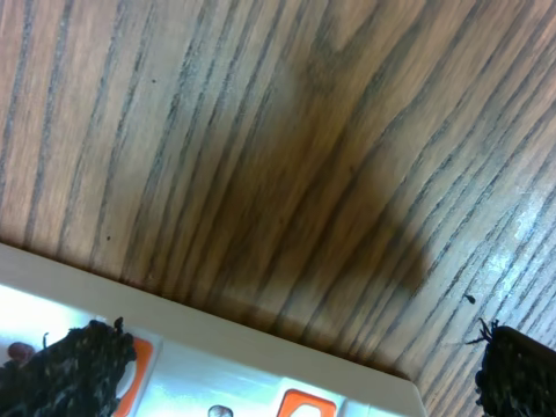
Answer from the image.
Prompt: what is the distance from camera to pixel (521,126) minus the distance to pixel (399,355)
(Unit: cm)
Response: Approximately -2.5 cm.

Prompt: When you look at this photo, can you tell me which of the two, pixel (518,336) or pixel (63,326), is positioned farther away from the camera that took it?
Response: Pixel (63,326).

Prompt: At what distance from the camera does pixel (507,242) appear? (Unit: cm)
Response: Approximately 10.9 cm.

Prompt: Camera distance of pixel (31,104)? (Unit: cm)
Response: Approximately 10.7 cm.

